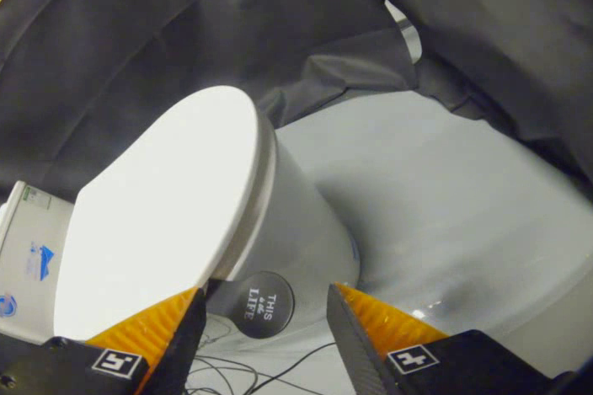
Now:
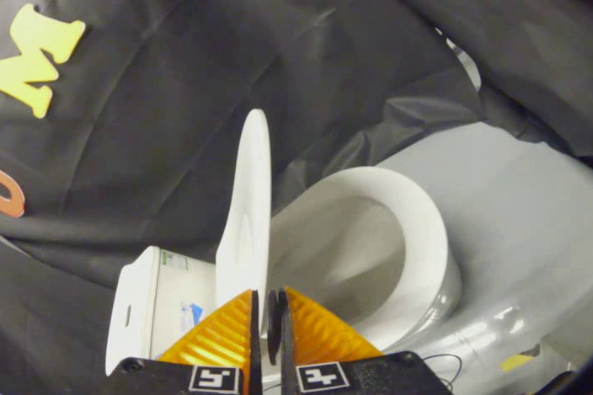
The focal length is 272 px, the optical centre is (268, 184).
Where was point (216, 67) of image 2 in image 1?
[127, 9]
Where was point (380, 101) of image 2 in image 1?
[301, 57]
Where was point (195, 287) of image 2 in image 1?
[51, 229]
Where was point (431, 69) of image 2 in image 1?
[361, 28]
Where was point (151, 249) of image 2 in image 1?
[18, 185]
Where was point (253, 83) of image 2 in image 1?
[164, 26]
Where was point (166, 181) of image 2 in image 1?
[66, 125]
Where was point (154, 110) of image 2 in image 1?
[63, 51]
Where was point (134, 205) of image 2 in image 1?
[37, 149]
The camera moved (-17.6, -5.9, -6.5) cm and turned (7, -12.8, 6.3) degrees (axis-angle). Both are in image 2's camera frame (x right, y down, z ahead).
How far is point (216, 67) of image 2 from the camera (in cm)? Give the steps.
In image 1: (127, 9)
Lens distortion: too large to triangulate
Depth by eye ≈ 78.5 cm
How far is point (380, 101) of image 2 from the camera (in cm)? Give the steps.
In image 1: (301, 57)
Lens distortion: too large to triangulate
Depth by eye ≈ 92.8 cm
